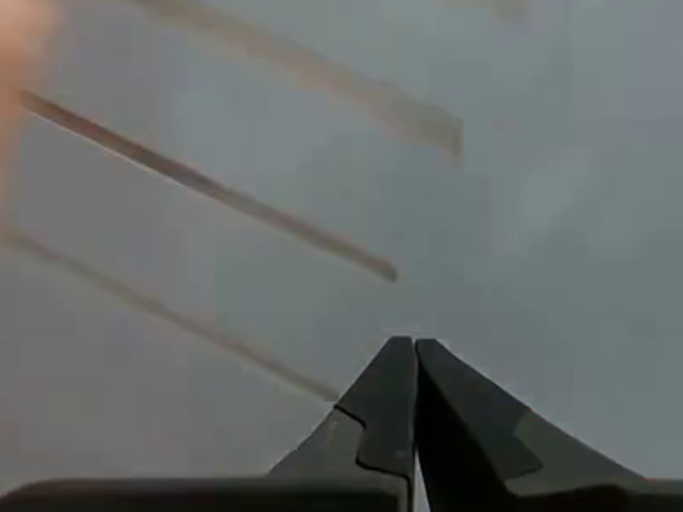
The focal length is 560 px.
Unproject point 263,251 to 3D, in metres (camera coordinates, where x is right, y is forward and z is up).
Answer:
(-0.019, 0.138, 0.001)

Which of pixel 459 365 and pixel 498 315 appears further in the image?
pixel 498 315

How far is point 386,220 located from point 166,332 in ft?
0.204

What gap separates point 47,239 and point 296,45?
7.9cm

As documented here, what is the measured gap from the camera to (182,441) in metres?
0.146

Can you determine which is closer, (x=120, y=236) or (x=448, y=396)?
(x=448, y=396)

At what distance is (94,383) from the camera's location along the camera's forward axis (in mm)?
147

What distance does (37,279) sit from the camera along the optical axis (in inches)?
5.71

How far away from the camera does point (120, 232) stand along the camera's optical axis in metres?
0.141

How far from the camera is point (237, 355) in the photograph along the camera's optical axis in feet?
0.464

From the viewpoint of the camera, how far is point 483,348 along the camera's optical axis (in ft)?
0.438

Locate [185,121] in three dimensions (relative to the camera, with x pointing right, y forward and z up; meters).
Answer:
(-0.037, 0.135, 0.032)

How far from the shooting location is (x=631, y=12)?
120 millimetres

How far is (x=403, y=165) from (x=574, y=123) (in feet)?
0.130

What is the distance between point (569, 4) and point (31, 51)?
4.91 inches

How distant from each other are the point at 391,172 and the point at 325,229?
21 mm

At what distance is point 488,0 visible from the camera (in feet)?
0.407

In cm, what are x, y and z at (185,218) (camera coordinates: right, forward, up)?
(-3.8, 13.9, 0.9)

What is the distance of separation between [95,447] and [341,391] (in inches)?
2.65

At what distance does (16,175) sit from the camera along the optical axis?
142 mm
